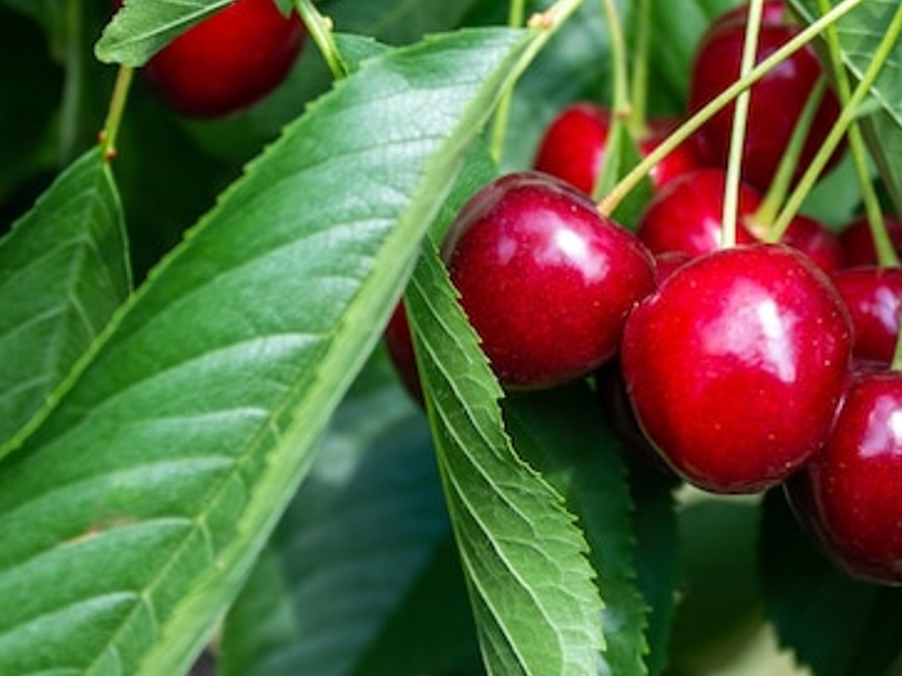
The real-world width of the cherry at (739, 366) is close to 2.5 cm.
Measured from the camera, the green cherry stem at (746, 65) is 30.3 cm away.
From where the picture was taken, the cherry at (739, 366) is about 28.2 cm away.
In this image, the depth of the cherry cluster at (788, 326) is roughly 28.3 cm.
